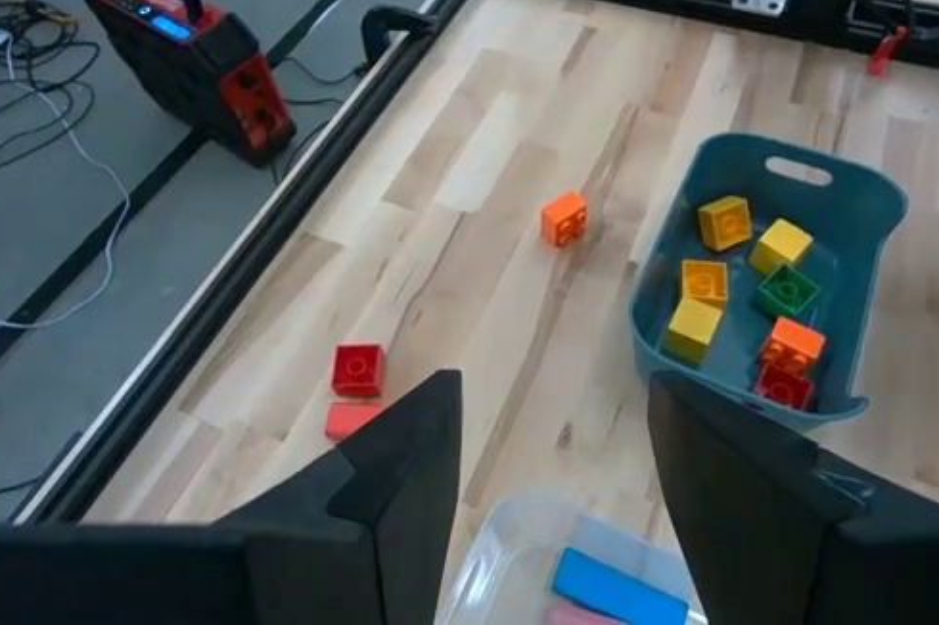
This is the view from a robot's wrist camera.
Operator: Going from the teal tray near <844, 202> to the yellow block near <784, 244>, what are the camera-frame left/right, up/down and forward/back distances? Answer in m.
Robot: 0.043 m to the left, 0.031 m down, 0.002 m forward
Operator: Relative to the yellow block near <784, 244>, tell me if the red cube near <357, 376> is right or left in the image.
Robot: left
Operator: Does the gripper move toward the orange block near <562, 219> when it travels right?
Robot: yes
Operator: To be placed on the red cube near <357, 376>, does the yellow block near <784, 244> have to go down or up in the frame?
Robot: down
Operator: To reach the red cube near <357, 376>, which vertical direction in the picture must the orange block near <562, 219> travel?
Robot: down
